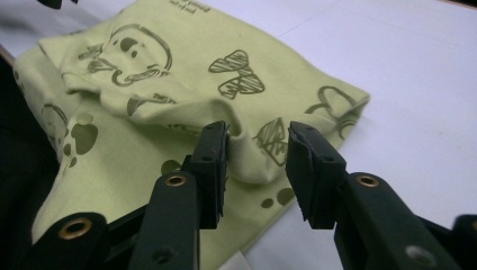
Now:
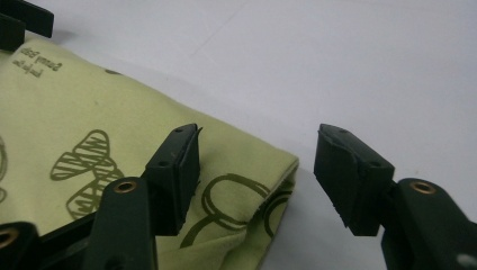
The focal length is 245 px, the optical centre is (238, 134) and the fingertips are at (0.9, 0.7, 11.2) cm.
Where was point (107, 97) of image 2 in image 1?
[247, 33]
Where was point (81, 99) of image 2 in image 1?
[228, 31]
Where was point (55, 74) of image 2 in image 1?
[206, 14]
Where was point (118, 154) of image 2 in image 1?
[254, 66]
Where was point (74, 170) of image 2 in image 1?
[226, 68]
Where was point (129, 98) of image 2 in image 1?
[263, 37]
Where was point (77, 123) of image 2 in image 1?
[226, 44]
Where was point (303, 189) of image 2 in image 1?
[371, 117]
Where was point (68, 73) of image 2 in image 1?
[216, 15]
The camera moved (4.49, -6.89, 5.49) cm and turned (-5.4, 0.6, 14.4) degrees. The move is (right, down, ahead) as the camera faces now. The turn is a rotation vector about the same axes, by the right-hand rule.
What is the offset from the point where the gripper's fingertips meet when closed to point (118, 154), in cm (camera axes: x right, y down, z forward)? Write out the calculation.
Same point in image 1: (254, 66)
Lens distortion: small
Corrected for the turn = (254, 66) rotated by (5.4, -0.6, -14.4) degrees = (231, 39)
Shift in y = 39 - 154 = -115 px
Pixels from centre = 39 - 134 = -95 px
Depth = (focal length · move down - pixels from centre · move ahead) / shift = (245 · (-6.89) - (-95) · 5.49) / (-115) = (-1688.05 - (-521.55)) / (-115) = -1166.5 / (-115) = 10.1 cm
Right of the camera = (x - centre x) · depth / focal length = (118 - 238) · 10.1 / 245 = -4.9 cm
Down from the camera = (y - centre y) · depth / focal length = (154 - 134) · 10.1 / 245 = 0.8 cm
Offset = (right, down, depth) - fingertips = (-4.9, 0.8, 10.1) - (0.9, 0.7, 11.2) = (-5.8, 0.1, -1.1) cm
Is that point where the fingertips would close? no
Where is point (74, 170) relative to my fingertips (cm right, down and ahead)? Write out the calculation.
Same point in image 1: (226, 68)
Lens distortion: small
Corrected for the turn = (226, 68) rotated by (5.4, -0.6, -14.4) degrees = (204, 48)
Shift in x = 204 - 74 = 130 px
Pixels from centre = 204 - 238 = -34 px
Depth = (focal length · move right - pixels from centre · move ahead) / shift = (245 · 4.49 - (-34) · 5.49) / 130 = (1100.05 - (-186.66)) / 130 = 1286.71 / 130 = 9.9 cm
Right of the camera = (x - centre x) · depth / focal length = (74 - 238) · 9.9 / 245 = -6.6 cm
Down from the camera = (y - centre y) · depth / focal length = (170 - 134) · 9.9 / 245 = 1.5 cm
Offset = (right, down, depth) - fingertips = (-6.6, 1.5, 9.9) - (0.9, 0.7, 11.2) = (-7.5, 0.8, -1.3) cm
Is that point where the fingertips would close? no
